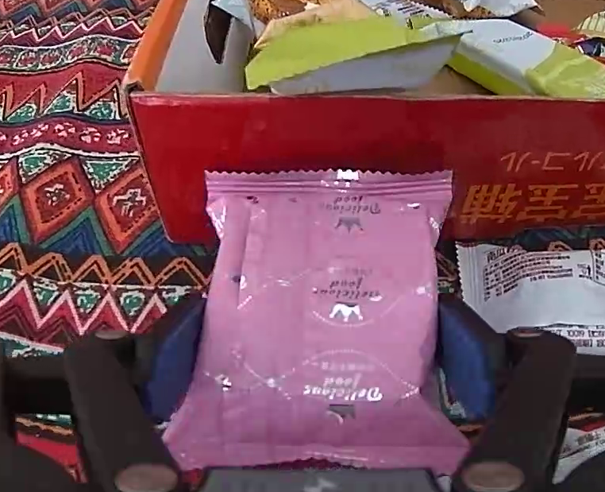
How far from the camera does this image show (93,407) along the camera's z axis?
0.256 feet

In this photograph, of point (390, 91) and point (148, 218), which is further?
point (148, 218)

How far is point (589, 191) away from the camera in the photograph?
0.194 m

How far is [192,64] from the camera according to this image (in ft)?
0.713

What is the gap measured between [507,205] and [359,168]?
0.188ft

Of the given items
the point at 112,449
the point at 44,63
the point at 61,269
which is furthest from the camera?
the point at 44,63

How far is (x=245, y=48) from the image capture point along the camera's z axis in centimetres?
30.3

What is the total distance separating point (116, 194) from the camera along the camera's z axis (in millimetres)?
242

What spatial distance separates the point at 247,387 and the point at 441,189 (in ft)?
0.263

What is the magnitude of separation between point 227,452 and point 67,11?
1.118 ft

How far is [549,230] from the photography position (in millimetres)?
210

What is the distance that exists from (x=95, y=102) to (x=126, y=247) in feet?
0.340

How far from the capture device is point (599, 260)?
0.613 feet

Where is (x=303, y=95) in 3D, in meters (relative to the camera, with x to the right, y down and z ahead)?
(0.000, -0.042, 0.162)

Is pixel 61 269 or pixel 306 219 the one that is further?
pixel 61 269

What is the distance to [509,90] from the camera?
0.823 feet

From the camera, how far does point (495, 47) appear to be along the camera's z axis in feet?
0.857

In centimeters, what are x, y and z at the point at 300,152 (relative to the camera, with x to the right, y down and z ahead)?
(-0.1, -2.9, 18.0)

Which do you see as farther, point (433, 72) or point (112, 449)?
point (433, 72)

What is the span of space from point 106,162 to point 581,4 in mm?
321

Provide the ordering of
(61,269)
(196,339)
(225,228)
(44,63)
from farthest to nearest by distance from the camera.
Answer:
(44,63) > (61,269) > (225,228) > (196,339)

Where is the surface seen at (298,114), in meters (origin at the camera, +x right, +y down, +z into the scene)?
(-0.001, -0.038, 0.168)

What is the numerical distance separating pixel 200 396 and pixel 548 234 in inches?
5.62
